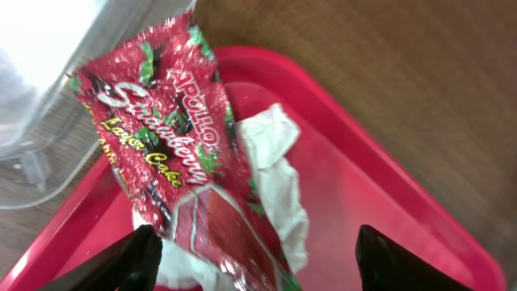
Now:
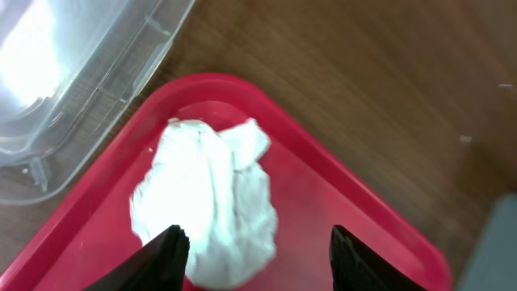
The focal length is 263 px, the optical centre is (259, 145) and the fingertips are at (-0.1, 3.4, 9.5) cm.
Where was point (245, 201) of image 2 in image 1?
[272, 204]
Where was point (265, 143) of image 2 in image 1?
[294, 134]
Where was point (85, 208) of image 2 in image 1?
[90, 212]
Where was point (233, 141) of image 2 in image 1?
[254, 133]
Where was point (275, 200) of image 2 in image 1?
[306, 201]
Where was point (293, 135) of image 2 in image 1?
[335, 124]
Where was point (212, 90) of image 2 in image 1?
[240, 69]
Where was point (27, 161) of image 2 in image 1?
[19, 155]
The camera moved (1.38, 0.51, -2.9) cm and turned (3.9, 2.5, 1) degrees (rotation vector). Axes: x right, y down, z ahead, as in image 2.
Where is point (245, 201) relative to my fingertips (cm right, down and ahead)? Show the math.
Same point in image 1: (272, 204)
Lens distortion: small
Corrected for the turn = (272, 204) rotated by (-3.9, -2.5, -1) degrees = (262, 223)
Parallax in y = 223 - 201 = 22 px
Pixels from centre = 223 - 145 = 78 px
Depth = (focal length * move down - pixels from centre * move ahead) / parallax = (263 * 0.51 - 78 * (-2.9)) / 22 = (134.13 - (-226.2)) / 22 = 360.33 / 22 = 16.4 cm
Right of the camera = (x - centre x) * depth / focal length = (245 - 259) * 16.4 / 263 = -0.9 cm
Down from the camera = (y - centre y) * depth / focal length = (201 - 145) * 16.4 / 263 = 3.5 cm
Offset = (right, down, depth) - fingertips = (-0.9, 3.5, 16.4) - (-0.1, 3.4, 9.5) = (-0.8, 0.1, 6.9) cm
Between the fingers? no
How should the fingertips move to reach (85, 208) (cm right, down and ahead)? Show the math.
Same point in image 1: (90, 212)
Lens distortion: small
Corrected for the turn = (90, 212) rotated by (-3.9, -2.5, -1) degrees = (71, 237)
Parallax in y = 237 - 208 = 29 px
Pixels from centre = 237 - 145 = 92 px
Depth = (focal length * move down - pixels from centre * move ahead) / parallax = (263 * 0.51 - 92 * (-2.9)) / 29 = (134.13 - (-266.8)) / 29 = 400.93 / 29 = 13.8 cm
Right of the camera = (x - centre x) * depth / focal length = (85 - 259) * 13.8 / 263 = -9.1 cm
Down from the camera = (y - centre y) * depth / focal length = (208 - 145) * 13.8 / 263 = 3.3 cm
Offset = (right, down, depth) - fingertips = (-9.1, 3.3, 13.8) - (-0.1, 3.4, 9.5) = (-9.0, -0.1, 4.3) cm
Between the fingers? no
